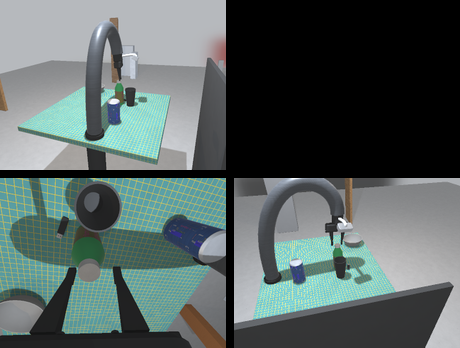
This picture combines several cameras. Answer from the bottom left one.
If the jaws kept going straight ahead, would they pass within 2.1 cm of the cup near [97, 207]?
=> Nope
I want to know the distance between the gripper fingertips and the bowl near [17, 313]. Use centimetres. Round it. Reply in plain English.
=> The Euclidean distance from the gripper fingertips to the bowl near [17, 313] is 38 cm.
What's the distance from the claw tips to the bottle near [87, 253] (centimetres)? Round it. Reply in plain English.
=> The bottle near [87, 253] sits 3 cm from the gripper's fingertips.
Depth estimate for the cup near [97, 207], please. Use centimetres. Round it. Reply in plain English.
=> The cup near [97, 207] has a depth from the camera of 27 cm.
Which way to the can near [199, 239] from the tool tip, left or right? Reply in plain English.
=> The side of the gripper that the can near [199, 239] is on is the right.
